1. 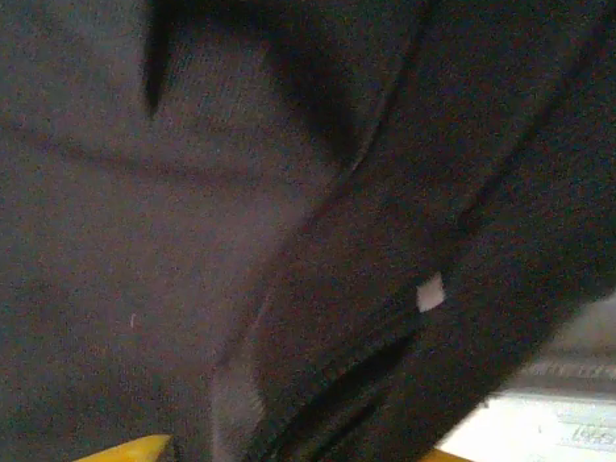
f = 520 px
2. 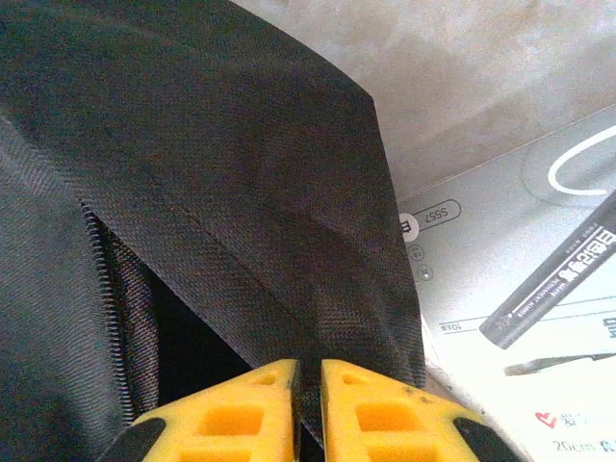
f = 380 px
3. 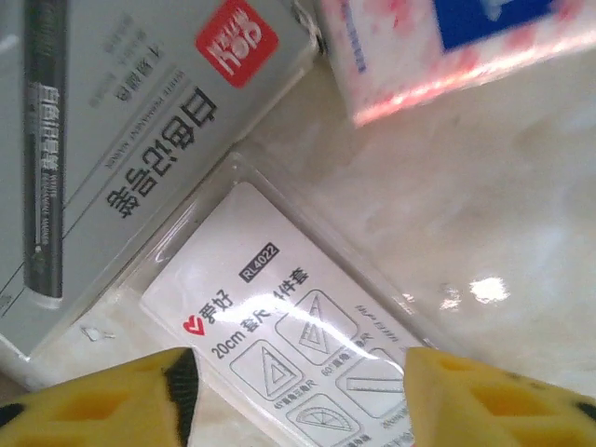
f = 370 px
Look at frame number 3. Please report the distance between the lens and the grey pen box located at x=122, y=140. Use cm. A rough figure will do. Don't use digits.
Ten centimetres.
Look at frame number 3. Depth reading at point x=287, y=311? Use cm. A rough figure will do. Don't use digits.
Fifteen centimetres.
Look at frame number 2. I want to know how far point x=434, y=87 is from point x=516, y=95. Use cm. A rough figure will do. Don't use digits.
Four centimetres.
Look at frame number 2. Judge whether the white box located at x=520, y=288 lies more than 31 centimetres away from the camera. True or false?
False.
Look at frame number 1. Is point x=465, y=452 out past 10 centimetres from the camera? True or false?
True.
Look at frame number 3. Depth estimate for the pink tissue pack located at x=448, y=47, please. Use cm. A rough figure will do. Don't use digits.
Nine centimetres.
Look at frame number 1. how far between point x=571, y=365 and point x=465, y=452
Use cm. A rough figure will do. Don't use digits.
Five centimetres.
